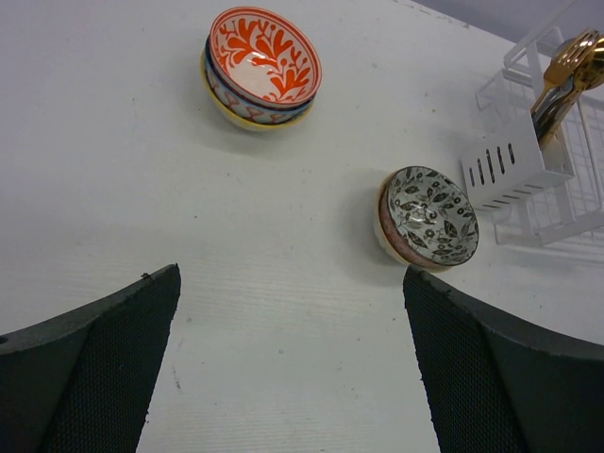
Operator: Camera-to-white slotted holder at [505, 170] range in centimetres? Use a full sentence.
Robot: The white slotted holder at [505, 170] lies at roughly 44.1 cm from the camera.
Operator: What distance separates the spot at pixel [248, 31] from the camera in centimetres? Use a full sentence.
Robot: The range from the camera to the spot at pixel [248, 31] is 37.9 cm.
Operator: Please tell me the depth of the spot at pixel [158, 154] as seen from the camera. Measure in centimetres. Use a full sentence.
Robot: In this image, the depth of the spot at pixel [158, 154] is roughly 37.2 cm.
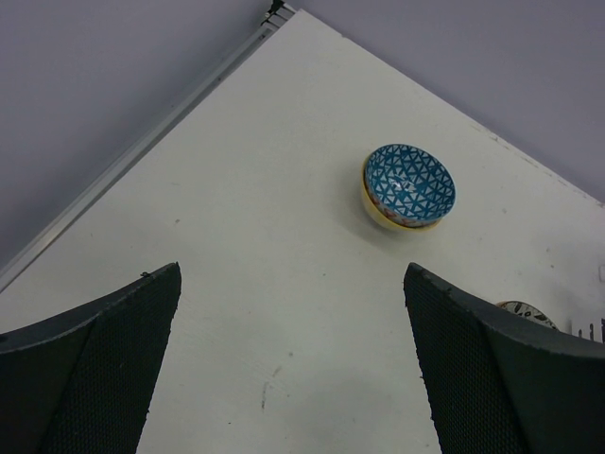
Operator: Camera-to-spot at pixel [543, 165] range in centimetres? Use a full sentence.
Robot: The spot at pixel [543, 165] lies at roughly 66.6 cm from the camera.
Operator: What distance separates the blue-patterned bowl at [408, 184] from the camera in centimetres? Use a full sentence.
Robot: The range from the camera to the blue-patterned bowl at [408, 184] is 50.4 cm.
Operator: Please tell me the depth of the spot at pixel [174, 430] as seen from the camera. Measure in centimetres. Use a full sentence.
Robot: In this image, the depth of the spot at pixel [174, 430] is roughly 32.7 cm.
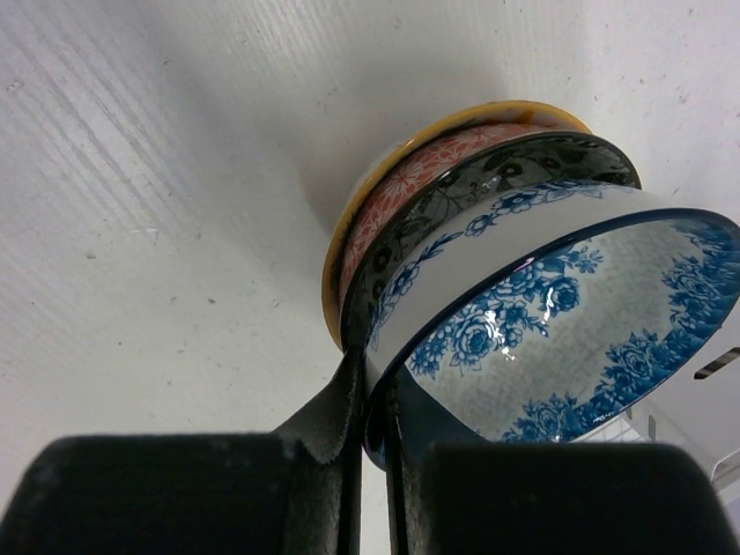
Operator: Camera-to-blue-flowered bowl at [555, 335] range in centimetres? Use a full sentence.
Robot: The blue-flowered bowl at [555, 335] lies at roughly 17.5 cm from the camera.
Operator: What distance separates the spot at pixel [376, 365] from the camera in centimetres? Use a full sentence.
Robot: The range from the camera to the spot at pixel [376, 365] is 11.1 cm.
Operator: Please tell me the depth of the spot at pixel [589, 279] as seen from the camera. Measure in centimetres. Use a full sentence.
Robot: In this image, the depth of the spot at pixel [589, 279] is roughly 16.5 cm.
